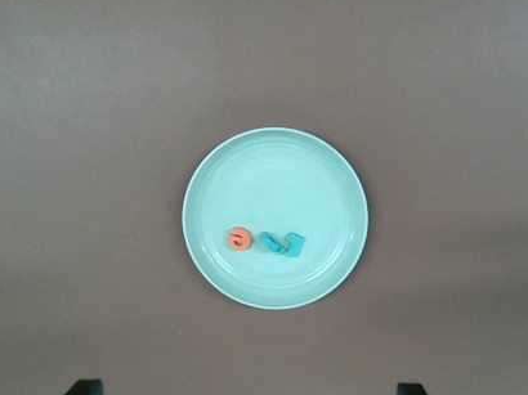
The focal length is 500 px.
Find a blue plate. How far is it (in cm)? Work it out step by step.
Location: (277, 182)
Opposite edges: (183, 218), (367, 218)
Size in the image = 367 − 183 = 184 px
Physical size ≈ 19.7 cm
Distance from the camera = focal length × physical size / size in the image = 500 × 19.7 / 184 = 53.5 cm
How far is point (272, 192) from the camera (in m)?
0.548
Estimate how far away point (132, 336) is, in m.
0.586
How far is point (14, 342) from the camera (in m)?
0.591
